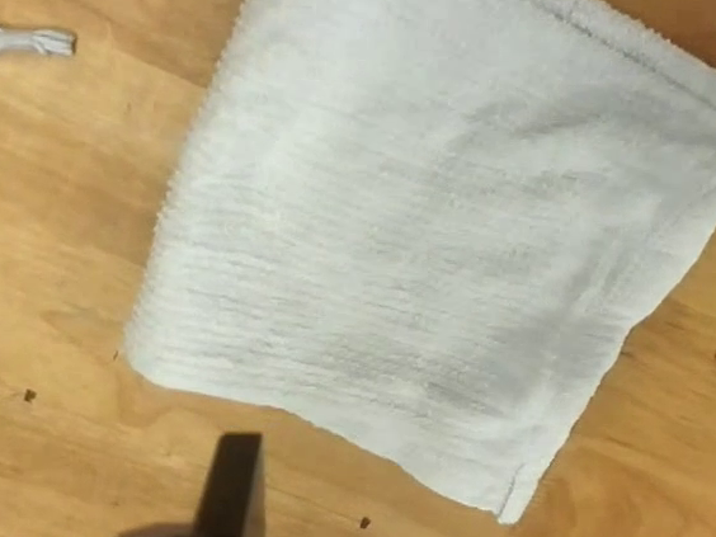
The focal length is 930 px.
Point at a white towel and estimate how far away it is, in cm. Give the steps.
Position in the image: (438, 196)
Opposite edges: (199, 111), (656, 307)
Apparent size = √((656 - 199)² + (307 - 111)²) = 497 px
True size ≈ 19.9 cm
Distance = focal length × true size / apparent size = 930 × 19.9 / 497 = 37.2 cm
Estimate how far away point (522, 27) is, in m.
0.343
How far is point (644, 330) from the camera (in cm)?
40.3
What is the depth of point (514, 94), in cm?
35.2
